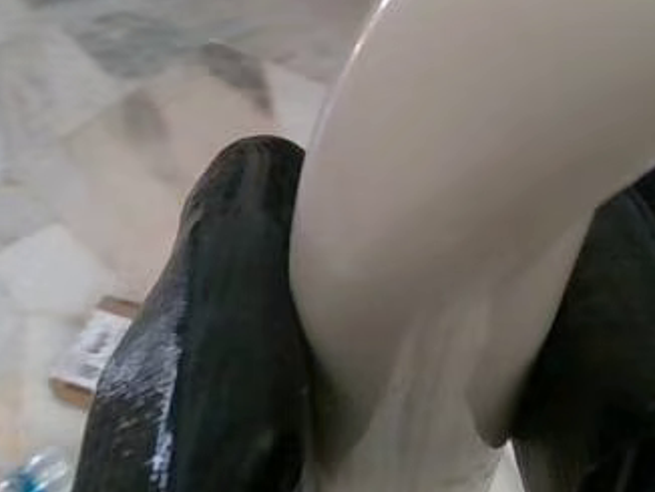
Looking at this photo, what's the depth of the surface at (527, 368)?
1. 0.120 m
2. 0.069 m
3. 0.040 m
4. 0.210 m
2.
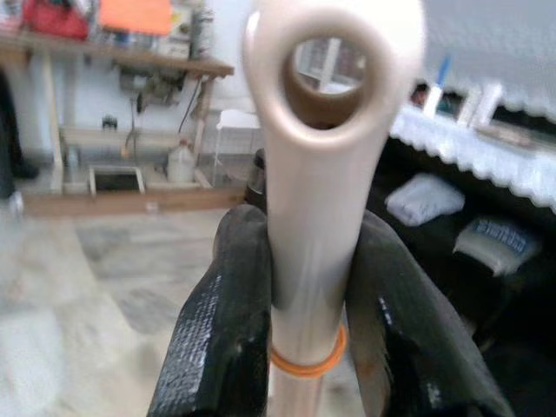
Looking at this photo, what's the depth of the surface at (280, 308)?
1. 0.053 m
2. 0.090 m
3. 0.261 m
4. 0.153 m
2.
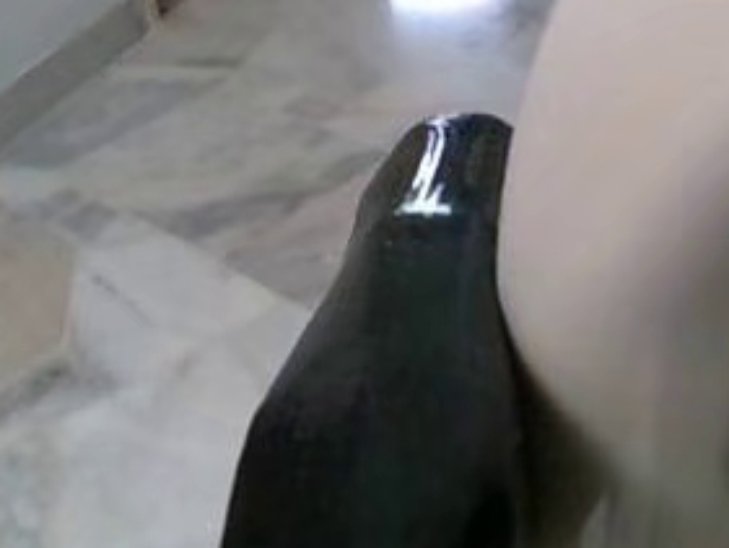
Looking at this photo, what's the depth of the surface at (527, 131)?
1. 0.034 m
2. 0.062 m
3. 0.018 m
2.
